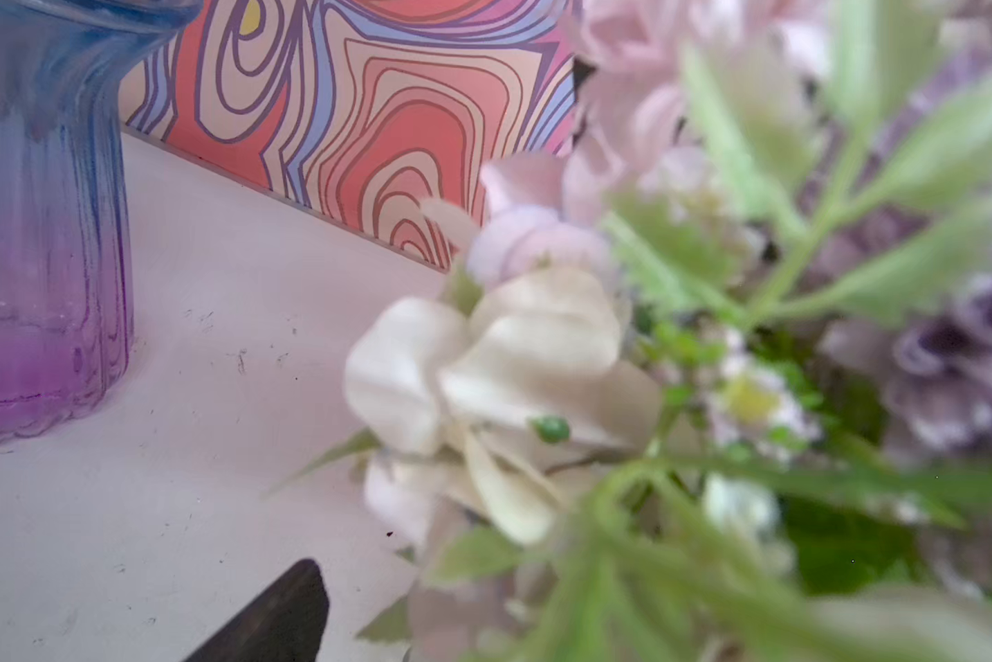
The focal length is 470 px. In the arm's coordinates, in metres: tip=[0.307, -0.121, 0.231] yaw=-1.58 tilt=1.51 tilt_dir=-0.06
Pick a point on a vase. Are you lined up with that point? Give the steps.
Vase: at (27, 6)
Where the gripper would land if it went straight down: below the image
Error right in the image ≈ -0.175 m
Error up in the image ≈ 0.099 m
Image right, in the arm's axes = (cos(yaw), sin(yaw)) = (cos(-1.58), sin(-1.58)) = (-0.009, -1.000)
Image up, in the arm's axes = (-sin(yaw), cos(yaw)) = (1.000, -0.009)
Move = error right × image right + error up × image up = -0.175 × (-0.009, -1.000) + 0.099 × (1.000, -0.009) = (0.101, 0.174) m
New position = tip + move = (0.307, -0.121) + (0.101, 0.174) = (0.408, 0.053) m
Distance to move = √(0.101² + 0.174²) = 0.201 m
Lined up (within 0.02 m)? 0.201 ≥ 0.02, so no
